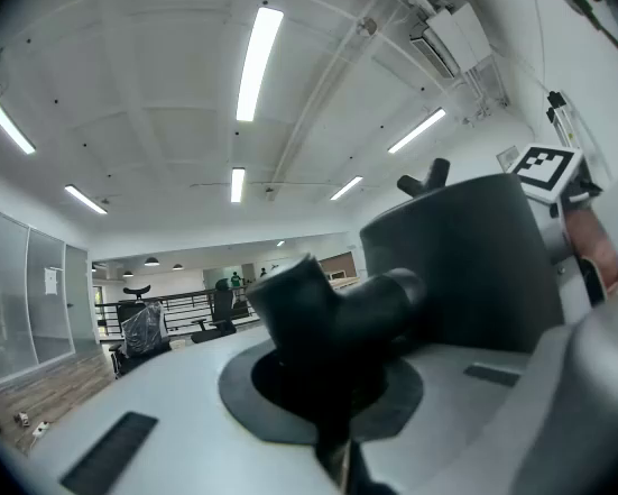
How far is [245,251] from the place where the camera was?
607.3 cm

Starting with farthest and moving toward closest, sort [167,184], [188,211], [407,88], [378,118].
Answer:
1. [188,211]
2. [167,184]
3. [378,118]
4. [407,88]

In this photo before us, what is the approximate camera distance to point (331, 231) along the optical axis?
19.499 ft

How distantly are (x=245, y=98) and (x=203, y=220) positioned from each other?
3856 millimetres

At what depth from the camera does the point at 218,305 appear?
2461mm

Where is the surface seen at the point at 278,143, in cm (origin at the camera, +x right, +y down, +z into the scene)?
(-64.6, -218.0, 313.9)

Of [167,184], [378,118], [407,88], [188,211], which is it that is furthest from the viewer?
[188,211]

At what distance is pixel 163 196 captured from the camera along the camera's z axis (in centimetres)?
383.7

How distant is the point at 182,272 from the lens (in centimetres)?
517.6

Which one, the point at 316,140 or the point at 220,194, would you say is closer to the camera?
the point at 316,140

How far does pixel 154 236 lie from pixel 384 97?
6201mm

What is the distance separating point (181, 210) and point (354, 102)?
16.464ft

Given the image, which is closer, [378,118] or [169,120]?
[169,120]

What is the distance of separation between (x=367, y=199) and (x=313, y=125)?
338.1 cm

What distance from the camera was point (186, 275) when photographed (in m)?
5.232

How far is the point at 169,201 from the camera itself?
395.7 cm

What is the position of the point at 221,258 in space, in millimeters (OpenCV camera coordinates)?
(-3150, 439, 5752)

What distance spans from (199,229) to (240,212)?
1292 millimetres

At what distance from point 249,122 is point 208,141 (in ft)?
3.202

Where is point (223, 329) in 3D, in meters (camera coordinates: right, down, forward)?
(-1.153, 1.130, 2.080)

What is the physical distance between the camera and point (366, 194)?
5.362m

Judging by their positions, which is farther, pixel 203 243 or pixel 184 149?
pixel 203 243

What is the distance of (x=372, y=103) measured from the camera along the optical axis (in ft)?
7.489
